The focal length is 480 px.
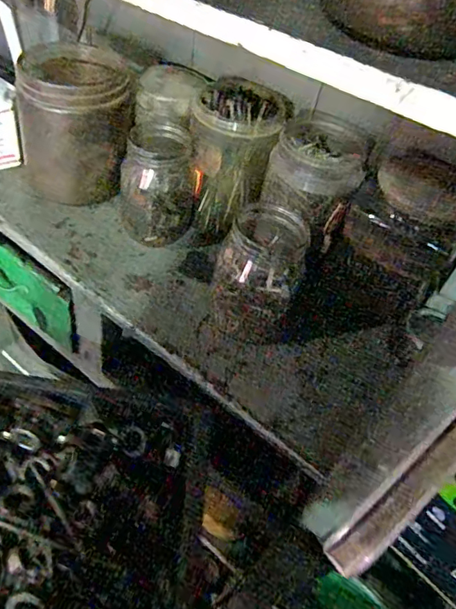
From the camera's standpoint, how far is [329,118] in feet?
1.637

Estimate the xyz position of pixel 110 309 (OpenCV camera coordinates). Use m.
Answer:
(-0.122, 0.003, 0.493)

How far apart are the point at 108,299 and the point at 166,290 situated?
0.061 m

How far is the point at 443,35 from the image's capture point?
204 mm

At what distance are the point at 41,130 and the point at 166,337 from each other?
0.274m

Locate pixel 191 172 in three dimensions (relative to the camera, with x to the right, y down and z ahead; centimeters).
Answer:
(-4.1, -14.7, 51.4)

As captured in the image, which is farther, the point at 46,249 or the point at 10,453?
the point at 46,249

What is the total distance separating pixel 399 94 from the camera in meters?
0.204

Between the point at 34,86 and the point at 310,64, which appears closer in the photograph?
the point at 310,64

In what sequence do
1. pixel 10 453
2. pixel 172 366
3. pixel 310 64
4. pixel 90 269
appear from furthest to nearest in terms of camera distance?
1. pixel 90 269
2. pixel 172 366
3. pixel 10 453
4. pixel 310 64

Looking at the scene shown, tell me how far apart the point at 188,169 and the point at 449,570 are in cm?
40.0

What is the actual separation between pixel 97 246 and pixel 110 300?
78 mm

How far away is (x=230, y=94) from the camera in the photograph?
0.503 m

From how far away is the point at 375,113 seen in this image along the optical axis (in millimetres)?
478

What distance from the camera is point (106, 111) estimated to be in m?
0.501

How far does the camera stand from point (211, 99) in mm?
496

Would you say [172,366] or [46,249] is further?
[46,249]

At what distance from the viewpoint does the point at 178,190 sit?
20.00 inches

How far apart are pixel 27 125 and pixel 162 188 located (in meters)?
0.179

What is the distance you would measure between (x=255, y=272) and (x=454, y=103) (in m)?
0.273

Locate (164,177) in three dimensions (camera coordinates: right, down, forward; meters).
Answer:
(-0.068, -0.135, 0.489)

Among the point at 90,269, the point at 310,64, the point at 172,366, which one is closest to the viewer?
the point at 310,64

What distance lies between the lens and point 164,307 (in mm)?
501
